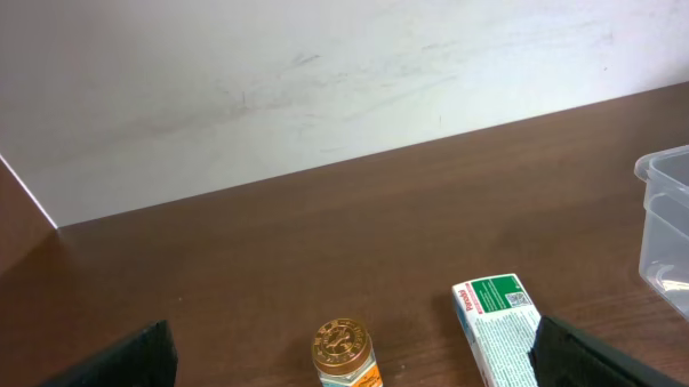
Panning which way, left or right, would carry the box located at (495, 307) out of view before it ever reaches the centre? Left.
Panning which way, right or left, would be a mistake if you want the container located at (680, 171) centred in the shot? Left.
